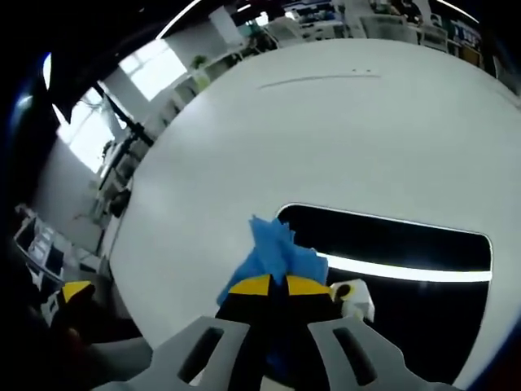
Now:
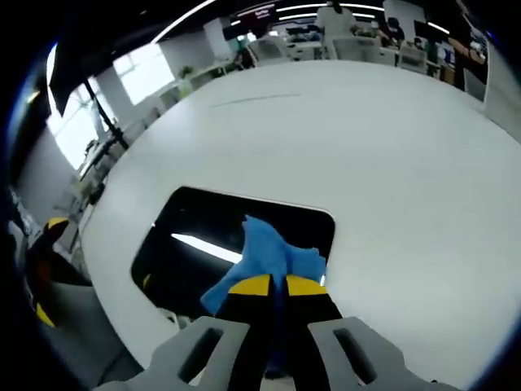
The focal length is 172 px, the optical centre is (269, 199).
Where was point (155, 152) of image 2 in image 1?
[200, 146]
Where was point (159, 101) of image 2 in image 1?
[175, 93]
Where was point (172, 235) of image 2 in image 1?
hidden
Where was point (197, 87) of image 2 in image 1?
[215, 75]
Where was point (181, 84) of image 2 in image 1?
[196, 74]
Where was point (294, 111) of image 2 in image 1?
[394, 98]
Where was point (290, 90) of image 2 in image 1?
[365, 71]
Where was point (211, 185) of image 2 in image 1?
[350, 202]
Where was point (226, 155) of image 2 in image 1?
[348, 152]
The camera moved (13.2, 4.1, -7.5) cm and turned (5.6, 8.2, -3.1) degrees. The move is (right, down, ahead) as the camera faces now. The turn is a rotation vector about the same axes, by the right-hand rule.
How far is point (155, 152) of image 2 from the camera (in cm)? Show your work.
Match in image 1: (200, 146)
Lens distortion: too large to triangulate
Depth ≈ 38.1 cm
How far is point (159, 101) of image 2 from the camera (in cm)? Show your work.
Match in image 1: (175, 93)
Lens distortion: too large to triangulate
Depth ≈ 323.8 cm
